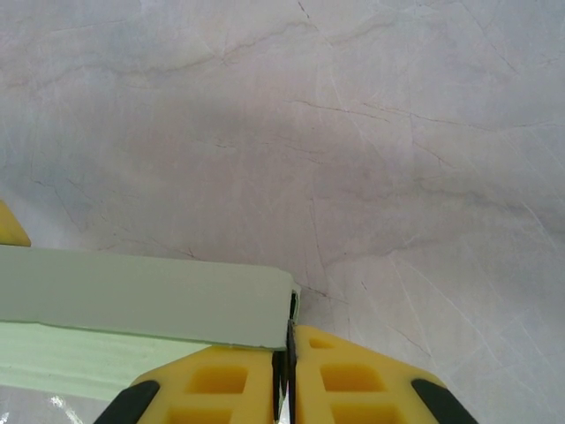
How far is pixel (241, 274) from where the picture was taken in centimeters? Reply in plain English. Answer: Somewhere near 9.9 centimetres.
At what distance from the camera does pixel (146, 26) appear in centimeters? Reply in plain English. Answer: Pixel (146, 26) sits about 30.5 centimetres away.
Pixel (241, 274) and pixel (275, 125): distance in centimeters? Reply in plain English. Answer: The distance is about 15.7 centimetres.
in the picture how much farther away pixel (275, 125) is than pixel (332, 262)
In centimeters, please. Reply in plain English. Answer: By about 3.2 centimetres.
